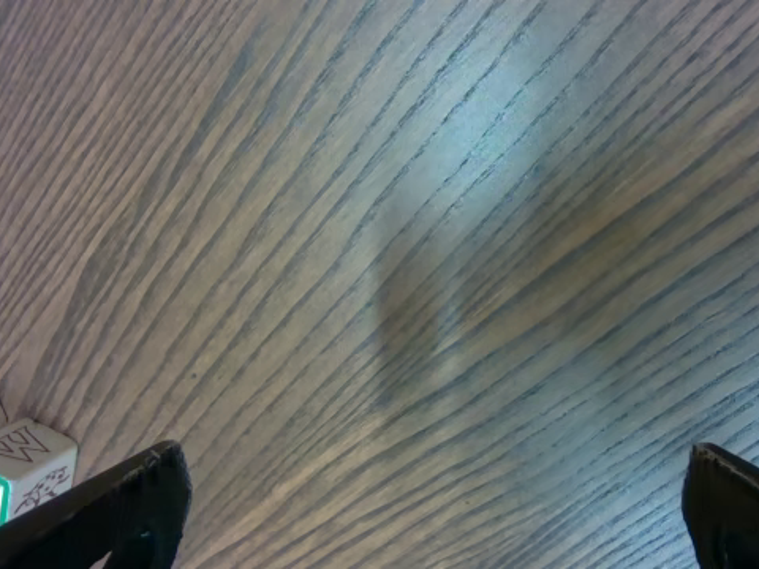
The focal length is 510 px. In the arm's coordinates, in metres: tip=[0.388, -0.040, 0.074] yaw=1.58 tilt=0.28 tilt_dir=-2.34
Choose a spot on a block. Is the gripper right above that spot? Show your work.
Block: at (11, 468)
Spot straight below the gripper: (484, 329)
Error right in the picture ≈ -0.191 m
Error up in the picture ≈ -0.068 m
Picture right, in the arm's axes = (cos(yaw), sin(yaw)) = (cos(1.58), sin(1.58)) = (-0.009, 1.000)
Picture up, in the arm's axes = (-sin(yaw), cos(yaw)) = (-1.000, -0.009)
Move = error right * picture right + error up * picture up = -0.191 * (-0.009, 1.000) + (-0.068) * (-1.000, -0.009) = (0.070, -0.190) m
Goal = tip + move = (0.388, -0.040) + (0.070, -0.190) = (0.458, -0.230) m
Length of the move = sqrt(0.070^2 + (-0.190)^2) = 0.202 m
Lined up (within 0.02 m)? 0.202 >= 0.02, so no
